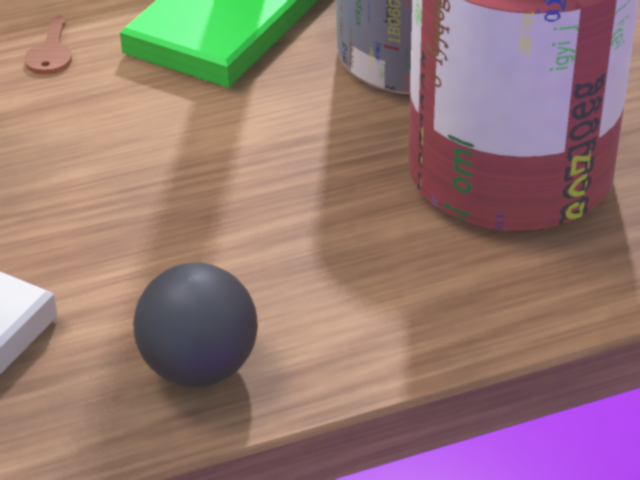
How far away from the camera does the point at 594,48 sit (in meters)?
0.536

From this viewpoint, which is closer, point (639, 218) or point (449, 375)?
point (449, 375)

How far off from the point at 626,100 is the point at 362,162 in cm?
12.1

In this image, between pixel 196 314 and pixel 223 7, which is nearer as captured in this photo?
pixel 196 314

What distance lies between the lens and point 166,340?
508 mm

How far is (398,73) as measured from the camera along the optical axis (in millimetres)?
649

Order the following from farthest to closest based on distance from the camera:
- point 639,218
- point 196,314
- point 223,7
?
point 223,7 → point 639,218 → point 196,314

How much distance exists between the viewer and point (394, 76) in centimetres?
65.1

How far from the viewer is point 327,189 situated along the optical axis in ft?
2.016

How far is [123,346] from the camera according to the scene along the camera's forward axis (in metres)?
0.550

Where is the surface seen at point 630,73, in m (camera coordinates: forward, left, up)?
(0.671, -0.136, 0.073)

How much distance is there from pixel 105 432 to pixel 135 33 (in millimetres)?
221

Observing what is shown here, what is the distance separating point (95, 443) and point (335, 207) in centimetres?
14.6

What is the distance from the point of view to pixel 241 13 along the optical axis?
0.685m

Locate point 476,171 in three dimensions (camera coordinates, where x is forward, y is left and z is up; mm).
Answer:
(571, -58, 26)

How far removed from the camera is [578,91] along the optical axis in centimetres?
54.6

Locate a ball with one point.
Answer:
[195, 324]

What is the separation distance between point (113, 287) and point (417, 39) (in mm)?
146
